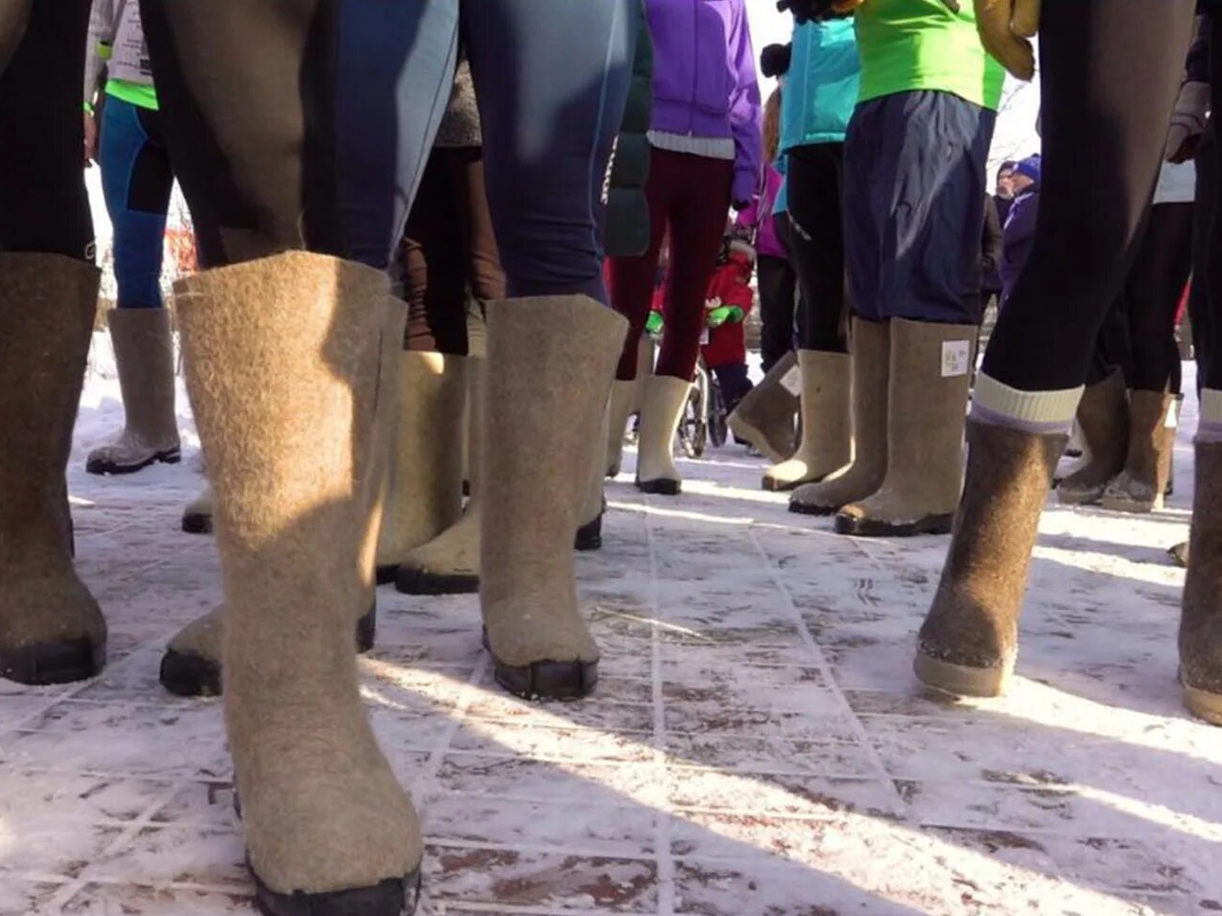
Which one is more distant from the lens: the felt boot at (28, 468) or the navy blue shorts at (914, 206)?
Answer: navy blue shorts
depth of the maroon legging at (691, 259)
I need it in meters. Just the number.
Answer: 2.59
